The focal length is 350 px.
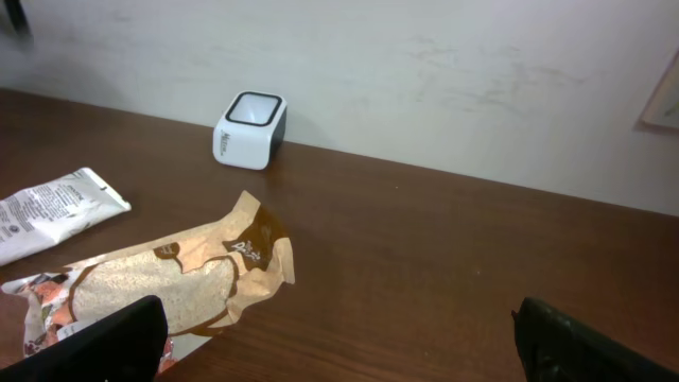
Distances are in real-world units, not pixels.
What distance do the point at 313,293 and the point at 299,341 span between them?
5.4 centimetres

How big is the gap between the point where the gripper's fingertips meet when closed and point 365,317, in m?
0.231

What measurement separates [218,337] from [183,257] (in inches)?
3.78

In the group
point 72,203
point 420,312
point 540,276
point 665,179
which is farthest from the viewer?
point 665,179

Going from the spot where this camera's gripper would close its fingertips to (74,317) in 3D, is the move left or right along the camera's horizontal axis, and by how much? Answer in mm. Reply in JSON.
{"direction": "left", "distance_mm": 195}

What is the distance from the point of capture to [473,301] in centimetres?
34.3

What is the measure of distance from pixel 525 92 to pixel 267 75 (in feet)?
1.403

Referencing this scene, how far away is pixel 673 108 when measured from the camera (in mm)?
503

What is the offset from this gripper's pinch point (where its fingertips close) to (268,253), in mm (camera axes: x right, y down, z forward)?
(-64, 26, 234)

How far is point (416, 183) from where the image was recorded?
1.846ft

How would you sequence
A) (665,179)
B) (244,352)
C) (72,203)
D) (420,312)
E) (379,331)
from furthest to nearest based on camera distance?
(665,179) > (72,203) > (420,312) > (379,331) > (244,352)

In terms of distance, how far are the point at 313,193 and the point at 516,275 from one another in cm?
27.5

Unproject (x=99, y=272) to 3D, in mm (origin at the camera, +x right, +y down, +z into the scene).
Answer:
(-205, 71, 295)

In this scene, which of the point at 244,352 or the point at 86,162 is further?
the point at 86,162

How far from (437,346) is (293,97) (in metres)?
0.470

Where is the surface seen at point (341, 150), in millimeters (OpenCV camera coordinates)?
(9, -74, 643)

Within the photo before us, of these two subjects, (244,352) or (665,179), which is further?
(665,179)

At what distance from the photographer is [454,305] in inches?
13.22

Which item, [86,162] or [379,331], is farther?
[86,162]

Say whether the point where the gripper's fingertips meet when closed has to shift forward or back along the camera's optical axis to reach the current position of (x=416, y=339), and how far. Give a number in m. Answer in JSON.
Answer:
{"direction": "forward", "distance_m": 0.202}

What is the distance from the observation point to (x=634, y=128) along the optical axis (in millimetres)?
529

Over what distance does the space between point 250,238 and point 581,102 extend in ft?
1.745

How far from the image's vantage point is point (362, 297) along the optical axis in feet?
1.088

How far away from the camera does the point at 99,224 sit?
379 mm

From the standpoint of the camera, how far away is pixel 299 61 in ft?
1.923

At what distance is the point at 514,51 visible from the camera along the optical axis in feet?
1.692

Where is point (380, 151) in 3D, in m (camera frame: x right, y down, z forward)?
(0.080, -0.070, 0.629)
